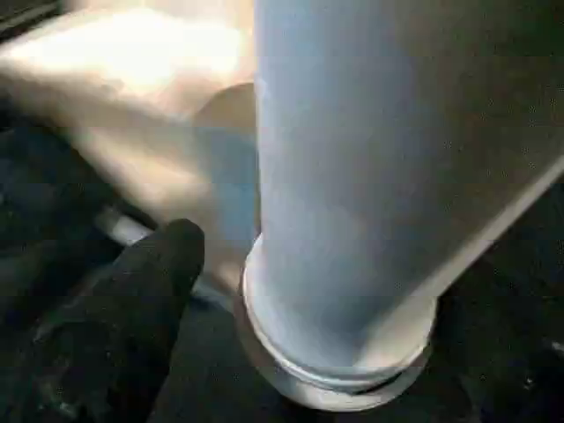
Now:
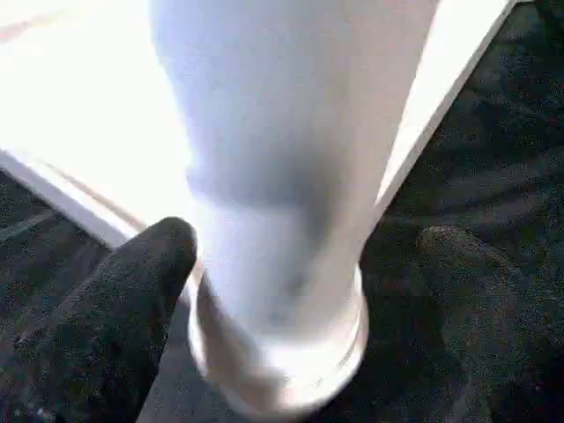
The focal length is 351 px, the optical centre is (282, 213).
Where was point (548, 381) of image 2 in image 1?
on the gripper
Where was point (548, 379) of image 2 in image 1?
on the gripper
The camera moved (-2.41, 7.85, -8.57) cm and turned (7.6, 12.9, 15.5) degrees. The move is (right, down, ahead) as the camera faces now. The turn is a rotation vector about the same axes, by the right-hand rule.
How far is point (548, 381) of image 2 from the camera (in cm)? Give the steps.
Match in image 1: it moves with the camera, so can't triangulate
Depth by eye ≈ 5.8 cm
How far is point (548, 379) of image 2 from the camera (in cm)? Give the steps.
Match in image 1: it moves with the camera, so can't triangulate
Depth by eye ≈ 5.8 cm
